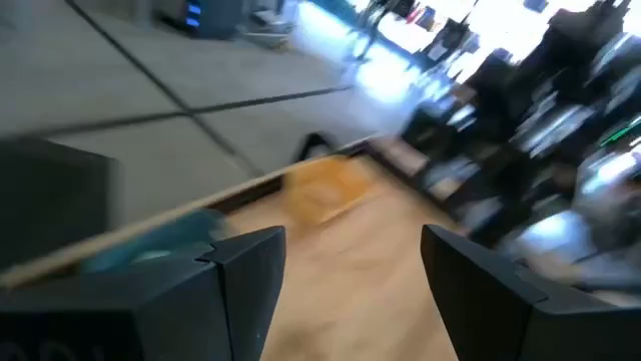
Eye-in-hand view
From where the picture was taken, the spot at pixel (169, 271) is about 5.5 cm away.
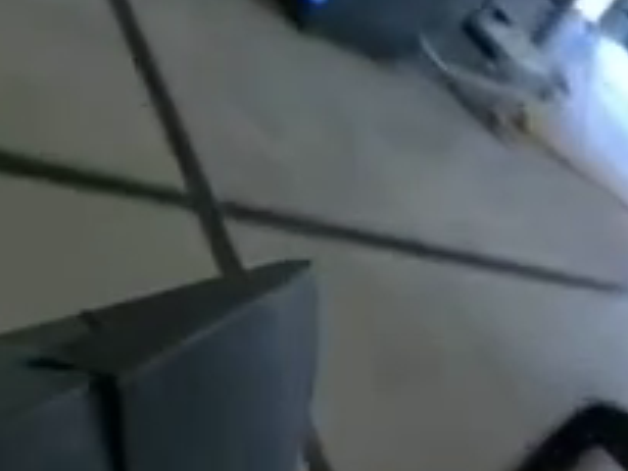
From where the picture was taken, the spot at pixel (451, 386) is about 232.0 cm away.
